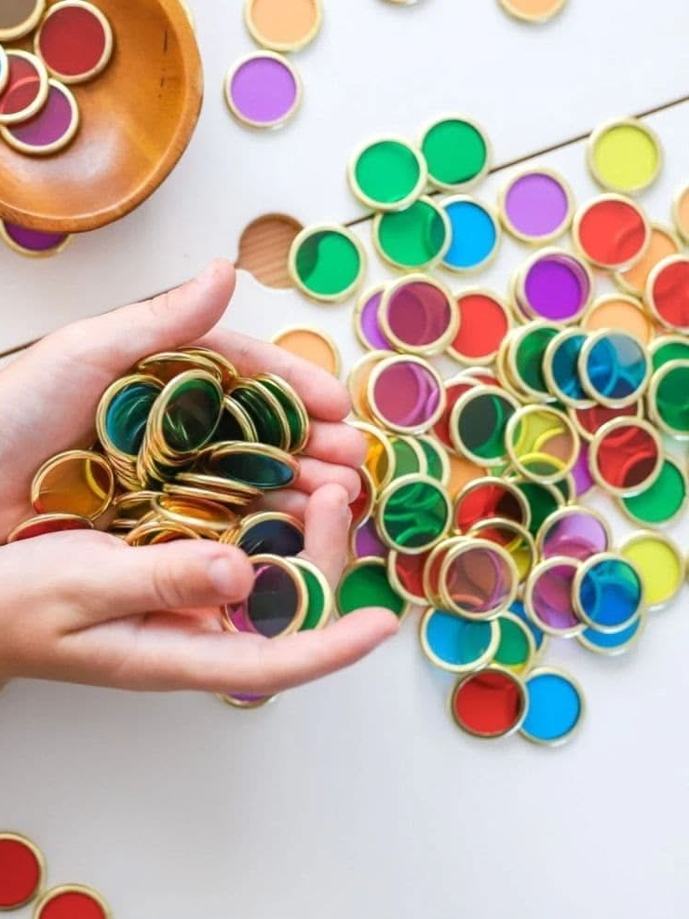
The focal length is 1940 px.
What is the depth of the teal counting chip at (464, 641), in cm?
48.0
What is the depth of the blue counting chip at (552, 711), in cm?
48.4
